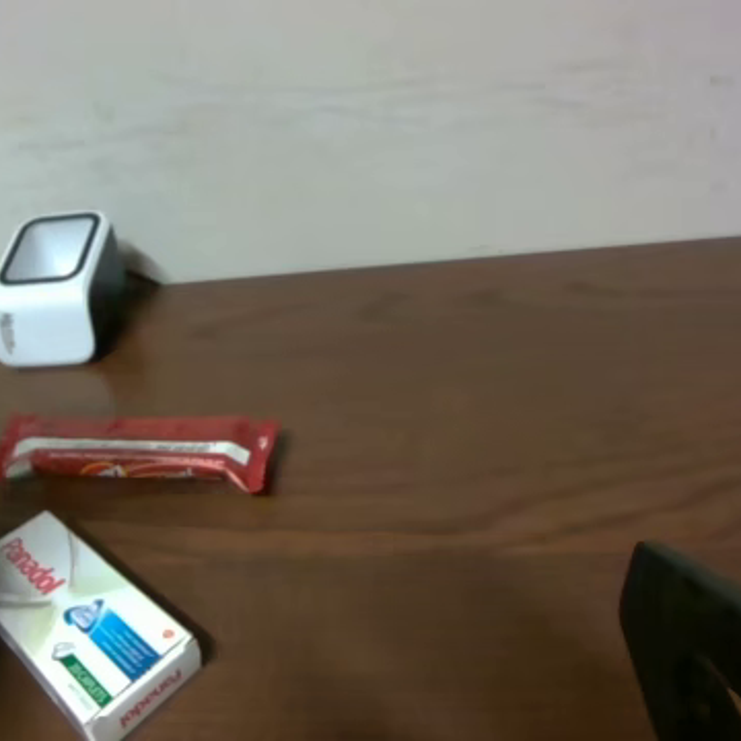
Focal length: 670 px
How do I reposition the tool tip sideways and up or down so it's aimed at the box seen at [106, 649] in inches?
2.7 inches left and 5.5 inches down
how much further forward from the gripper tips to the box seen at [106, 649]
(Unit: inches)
4.8 inches
